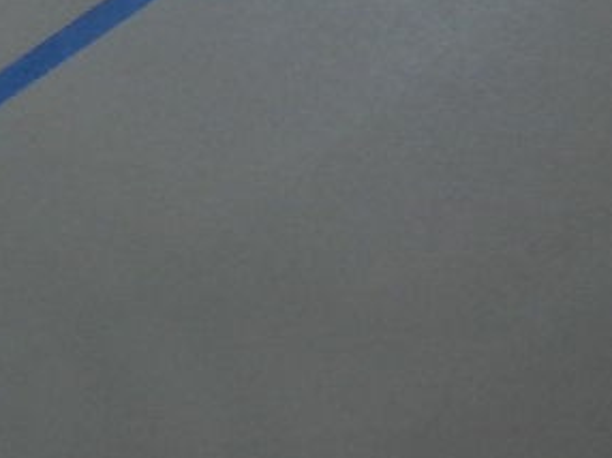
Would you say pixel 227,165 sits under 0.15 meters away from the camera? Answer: no
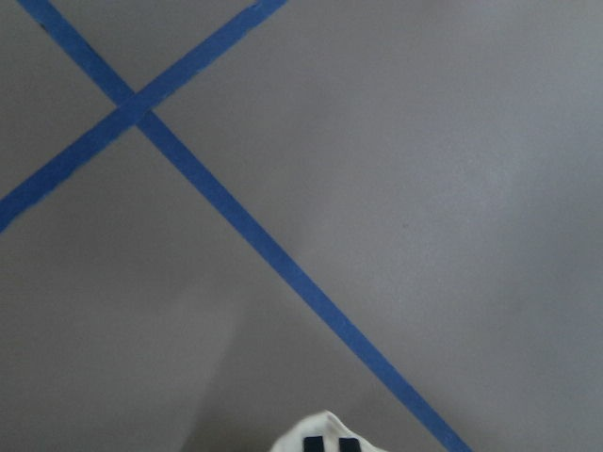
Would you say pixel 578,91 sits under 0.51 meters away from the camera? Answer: yes
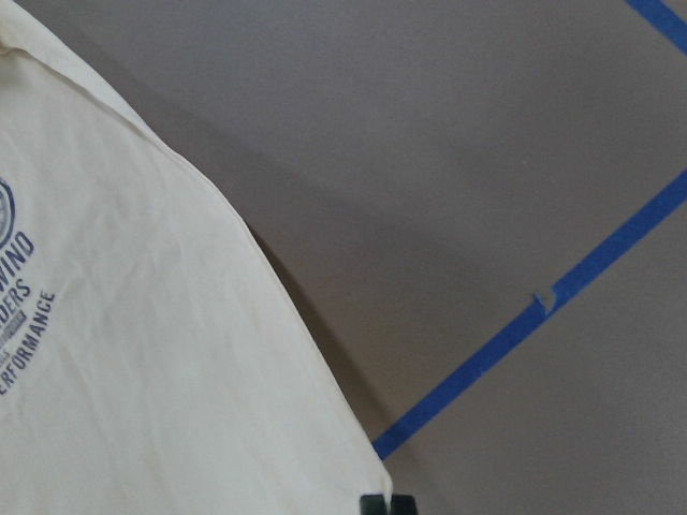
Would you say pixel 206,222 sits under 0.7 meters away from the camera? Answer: yes
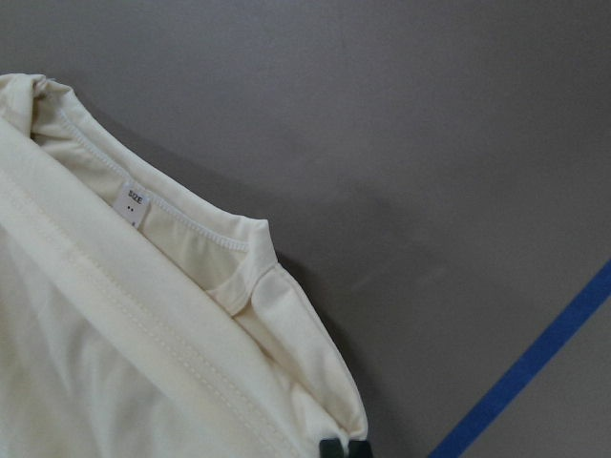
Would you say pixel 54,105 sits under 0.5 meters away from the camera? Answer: yes
